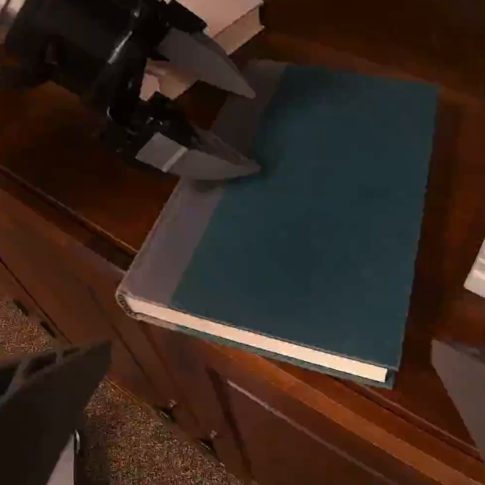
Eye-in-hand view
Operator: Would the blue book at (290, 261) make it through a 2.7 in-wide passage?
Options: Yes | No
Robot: No
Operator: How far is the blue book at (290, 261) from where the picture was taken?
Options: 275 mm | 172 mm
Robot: 275 mm
